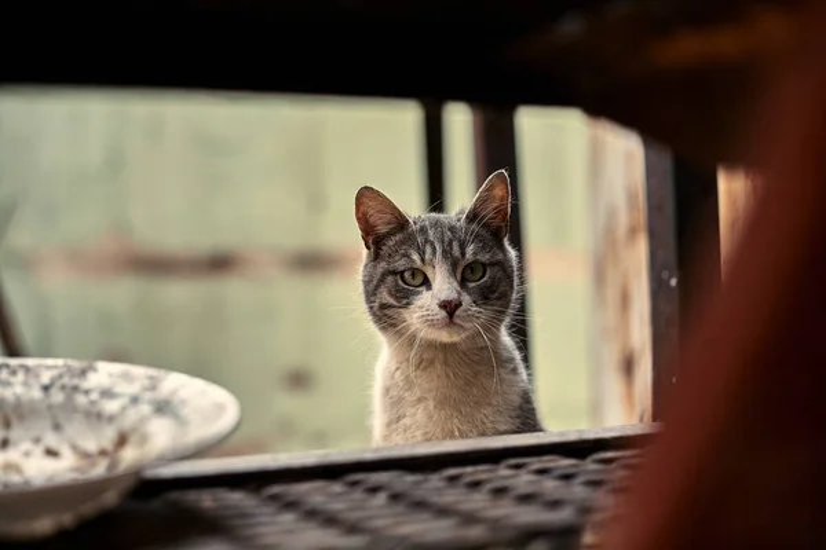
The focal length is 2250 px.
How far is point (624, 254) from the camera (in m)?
1.785
